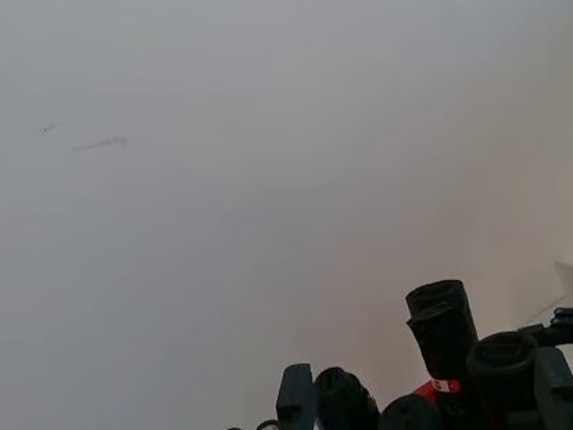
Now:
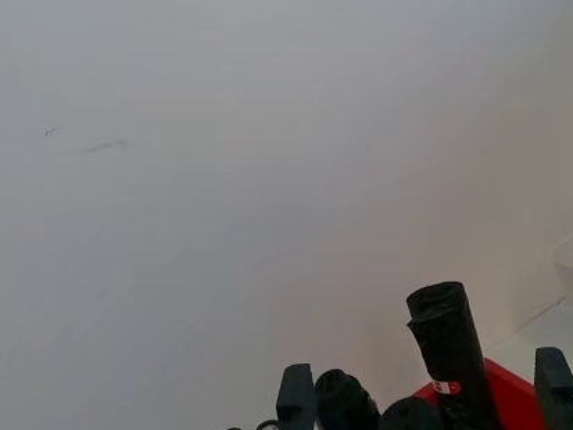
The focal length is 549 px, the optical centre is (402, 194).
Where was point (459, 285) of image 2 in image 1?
[459, 283]
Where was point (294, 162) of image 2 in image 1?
[294, 161]
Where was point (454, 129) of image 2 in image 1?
[454, 128]
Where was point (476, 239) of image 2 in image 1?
[476, 237]
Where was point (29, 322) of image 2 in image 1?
[28, 320]
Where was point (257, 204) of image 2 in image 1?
[256, 202]
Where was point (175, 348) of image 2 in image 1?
[174, 347]
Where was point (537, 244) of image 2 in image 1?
[537, 243]
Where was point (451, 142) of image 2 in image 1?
[451, 140]
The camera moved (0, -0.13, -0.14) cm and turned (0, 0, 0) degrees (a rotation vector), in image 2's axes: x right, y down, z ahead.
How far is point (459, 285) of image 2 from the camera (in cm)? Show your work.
Match in image 1: (459, 283)
Lens distortion: small
Without the rotation = (459, 283) rotated by (0, 0, 0) degrees = (459, 283)
Disparity in y = 283 − 285 = -2 px, too small to triangulate
Depth by eye ≈ 43.3 cm
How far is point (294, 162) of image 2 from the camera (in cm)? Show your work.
Match in image 1: (294, 161)
Lens distortion: small
Without the rotation = (294, 161) rotated by (0, 0, 0) degrees = (294, 161)
Disparity in y = 161 − 162 = -1 px, too small to triangulate
Depth by eye ≈ 49.6 cm
